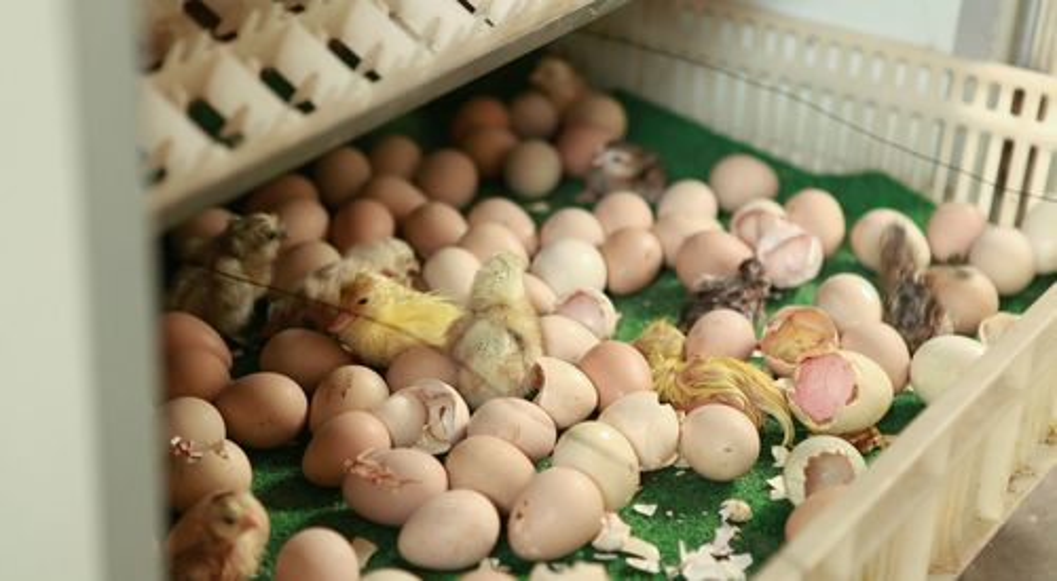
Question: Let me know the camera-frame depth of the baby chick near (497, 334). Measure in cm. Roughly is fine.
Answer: 141 cm

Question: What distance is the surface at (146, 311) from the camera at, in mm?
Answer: 1011 mm

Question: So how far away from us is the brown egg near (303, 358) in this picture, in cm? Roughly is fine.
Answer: 143 cm

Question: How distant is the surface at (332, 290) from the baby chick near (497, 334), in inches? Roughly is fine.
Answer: 5 in

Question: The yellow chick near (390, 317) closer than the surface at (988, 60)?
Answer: Yes

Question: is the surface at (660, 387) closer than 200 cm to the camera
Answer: Yes

